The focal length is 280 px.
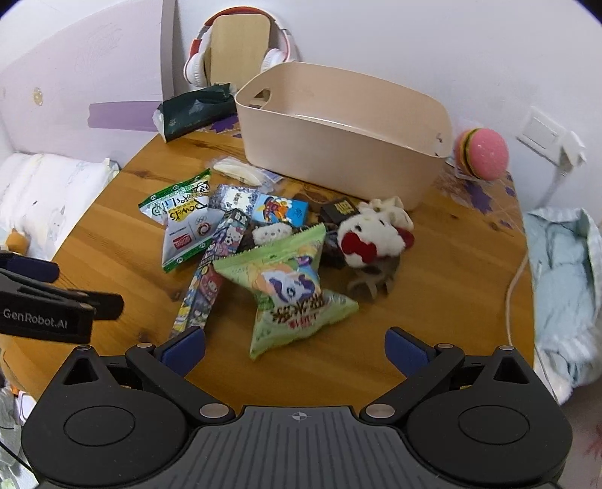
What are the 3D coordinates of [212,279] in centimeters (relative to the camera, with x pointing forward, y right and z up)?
(29.3, -10.2, -1.7)

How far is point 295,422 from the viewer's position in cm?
5.3

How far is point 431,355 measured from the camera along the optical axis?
87mm

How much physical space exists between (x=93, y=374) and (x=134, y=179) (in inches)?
16.80

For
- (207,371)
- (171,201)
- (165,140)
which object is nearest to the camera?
(207,371)

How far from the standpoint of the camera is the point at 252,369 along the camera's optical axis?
263mm

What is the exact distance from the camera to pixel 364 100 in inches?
17.04

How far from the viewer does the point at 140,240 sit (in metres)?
0.328

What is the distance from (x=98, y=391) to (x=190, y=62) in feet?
2.584

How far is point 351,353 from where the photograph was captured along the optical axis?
0.914 feet

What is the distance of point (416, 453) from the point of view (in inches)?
1.68

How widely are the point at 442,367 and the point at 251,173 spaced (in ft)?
1.240

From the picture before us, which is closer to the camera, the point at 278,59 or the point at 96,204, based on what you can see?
the point at 96,204

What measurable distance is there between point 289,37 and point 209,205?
0.422 m

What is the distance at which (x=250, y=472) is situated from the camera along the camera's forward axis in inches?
1.52

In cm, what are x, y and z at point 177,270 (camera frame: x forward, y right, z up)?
(31.2, -15.6, -0.8)

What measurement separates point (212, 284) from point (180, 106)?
0.383 meters

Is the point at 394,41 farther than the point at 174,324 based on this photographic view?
Yes

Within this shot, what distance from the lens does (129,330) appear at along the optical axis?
0.875 feet

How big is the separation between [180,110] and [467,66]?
541 mm

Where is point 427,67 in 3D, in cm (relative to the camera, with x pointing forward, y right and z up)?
(38.8, 22.5, 36.4)

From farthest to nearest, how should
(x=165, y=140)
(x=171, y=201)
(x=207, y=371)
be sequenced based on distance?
(x=165, y=140) → (x=171, y=201) → (x=207, y=371)

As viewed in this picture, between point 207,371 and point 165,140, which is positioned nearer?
point 207,371
